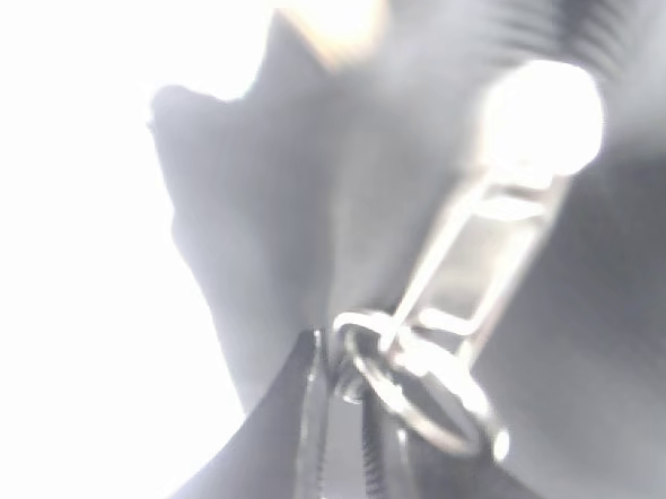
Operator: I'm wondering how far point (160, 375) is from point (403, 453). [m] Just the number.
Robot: 0.138
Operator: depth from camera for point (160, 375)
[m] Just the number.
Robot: 0.194
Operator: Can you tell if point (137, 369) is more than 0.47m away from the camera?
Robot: no
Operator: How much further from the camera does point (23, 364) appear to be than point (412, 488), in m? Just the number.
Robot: 0.131
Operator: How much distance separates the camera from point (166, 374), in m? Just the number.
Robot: 0.194
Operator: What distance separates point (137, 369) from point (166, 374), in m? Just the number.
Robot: 0.011
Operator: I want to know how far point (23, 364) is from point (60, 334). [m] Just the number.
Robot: 0.015
